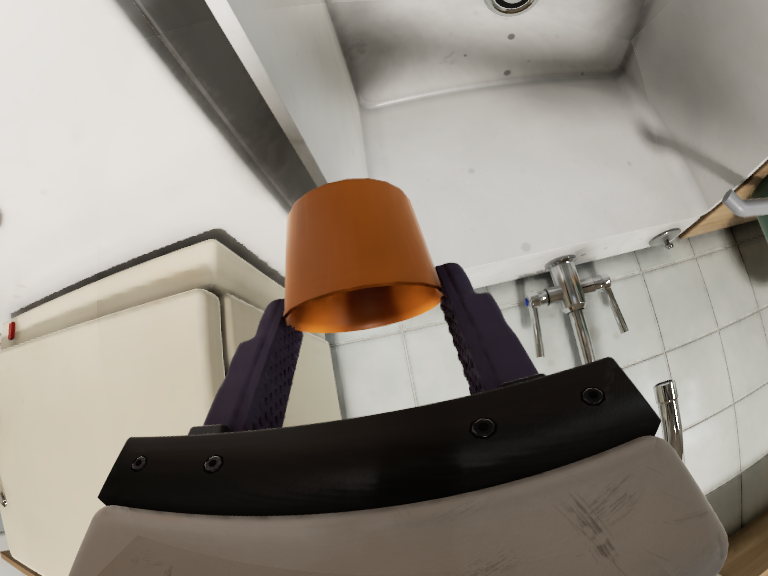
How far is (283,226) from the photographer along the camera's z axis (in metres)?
0.308

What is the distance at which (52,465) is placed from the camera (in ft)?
0.704

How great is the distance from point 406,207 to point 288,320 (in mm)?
62

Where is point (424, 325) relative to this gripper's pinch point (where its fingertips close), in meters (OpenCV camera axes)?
(0.074, 0.055, 0.439)

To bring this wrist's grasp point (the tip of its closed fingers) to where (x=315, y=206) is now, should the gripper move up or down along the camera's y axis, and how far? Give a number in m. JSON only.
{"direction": "up", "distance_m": 0.035}

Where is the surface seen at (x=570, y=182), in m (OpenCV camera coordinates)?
(0.281, -0.159, 0.486)

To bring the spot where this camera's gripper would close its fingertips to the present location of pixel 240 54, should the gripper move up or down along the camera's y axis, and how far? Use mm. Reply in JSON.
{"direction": "up", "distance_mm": 110}

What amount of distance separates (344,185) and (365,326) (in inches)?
2.74

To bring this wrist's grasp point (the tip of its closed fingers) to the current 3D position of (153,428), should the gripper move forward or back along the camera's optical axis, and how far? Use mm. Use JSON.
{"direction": "forward", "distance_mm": 57}

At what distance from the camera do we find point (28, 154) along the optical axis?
13.9 cm

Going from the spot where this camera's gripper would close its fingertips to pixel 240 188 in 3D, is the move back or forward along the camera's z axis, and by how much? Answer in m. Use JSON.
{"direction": "forward", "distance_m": 0.090}

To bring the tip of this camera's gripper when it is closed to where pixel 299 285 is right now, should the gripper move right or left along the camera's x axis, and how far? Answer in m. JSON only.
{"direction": "left", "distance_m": 0.021}

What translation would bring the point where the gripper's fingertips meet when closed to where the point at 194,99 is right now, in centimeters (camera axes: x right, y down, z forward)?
(-9.6, -10.9, 1.1)

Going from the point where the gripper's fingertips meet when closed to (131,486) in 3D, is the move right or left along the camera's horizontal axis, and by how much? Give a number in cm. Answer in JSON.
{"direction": "left", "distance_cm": 4.4}

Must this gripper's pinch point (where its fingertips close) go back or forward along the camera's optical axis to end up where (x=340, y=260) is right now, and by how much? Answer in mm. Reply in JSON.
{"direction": "back", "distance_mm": 36}

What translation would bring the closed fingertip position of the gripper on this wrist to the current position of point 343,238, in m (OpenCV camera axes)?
(-0.006, -0.022, -0.033)

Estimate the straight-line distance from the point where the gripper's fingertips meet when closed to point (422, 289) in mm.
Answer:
25

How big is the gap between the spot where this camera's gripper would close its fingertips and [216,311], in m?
0.149

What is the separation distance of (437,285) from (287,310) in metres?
0.053

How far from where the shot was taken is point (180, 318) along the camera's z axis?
22.9cm
